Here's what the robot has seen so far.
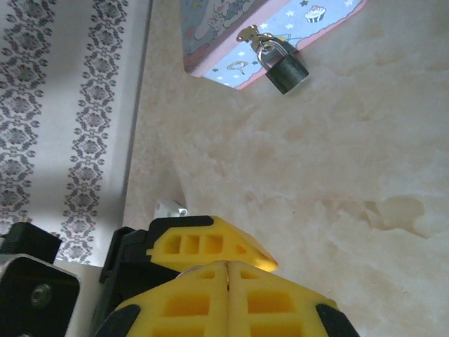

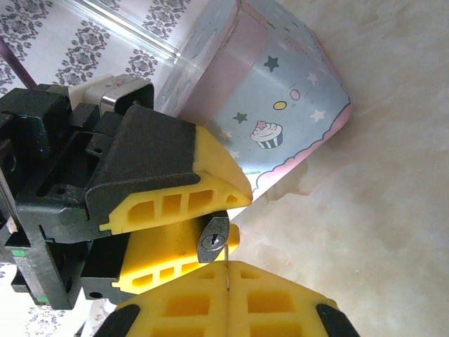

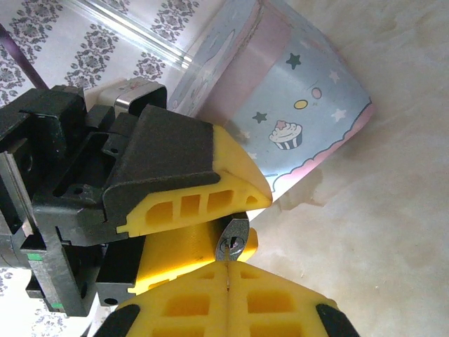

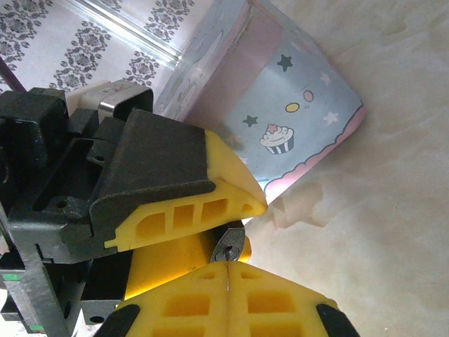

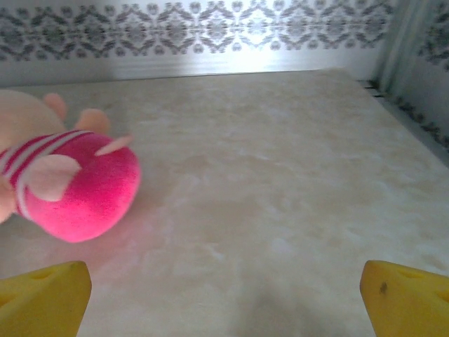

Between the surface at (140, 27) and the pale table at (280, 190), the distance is 0.321 m.
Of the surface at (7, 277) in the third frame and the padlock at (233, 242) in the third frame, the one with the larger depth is the surface at (7, 277) in the third frame.
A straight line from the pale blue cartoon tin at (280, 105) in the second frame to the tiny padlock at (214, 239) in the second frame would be 0.070 m long.
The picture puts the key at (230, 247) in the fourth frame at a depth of 0.116 m.
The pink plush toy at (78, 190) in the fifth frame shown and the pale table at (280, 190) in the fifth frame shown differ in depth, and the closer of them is the pink plush toy.
